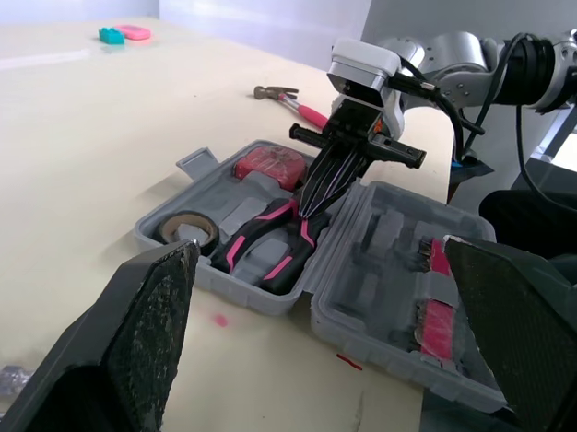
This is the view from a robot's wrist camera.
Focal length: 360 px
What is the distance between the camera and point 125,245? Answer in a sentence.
Relative to the camera, point 125,245 sits at a depth of 25.2 centimeters.
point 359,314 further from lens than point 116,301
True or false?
True
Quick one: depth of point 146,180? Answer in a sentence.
Along the camera's viewing axis, point 146,180 is 32.0 centimeters out.
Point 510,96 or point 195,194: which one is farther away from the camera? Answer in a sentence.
Measured from the camera, the farther of point 510,96 and point 195,194 is point 510,96.
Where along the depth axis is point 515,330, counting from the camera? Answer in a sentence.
The distance between the lens and point 515,330 is 7.2 centimeters.
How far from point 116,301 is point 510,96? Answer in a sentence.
Taking depth into account, point 510,96 and point 116,301 are 38.3 centimeters apart.
